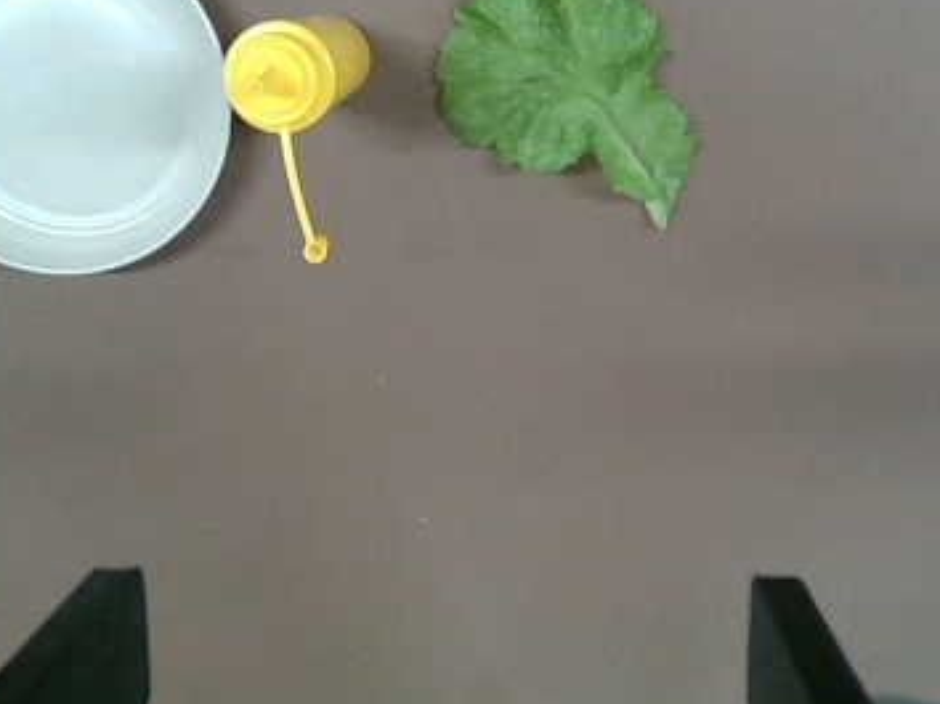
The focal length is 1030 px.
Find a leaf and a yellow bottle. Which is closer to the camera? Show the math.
Leaf: pixel (550, 49), depth: about 56.1 cm
Yellow bottle: pixel (290, 73), depth: about 42.3 cm
Depths: 42.3 < 56.1
Closer: yellow bottle
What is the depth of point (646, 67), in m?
0.567
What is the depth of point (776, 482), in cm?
63.3
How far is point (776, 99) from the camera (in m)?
0.579
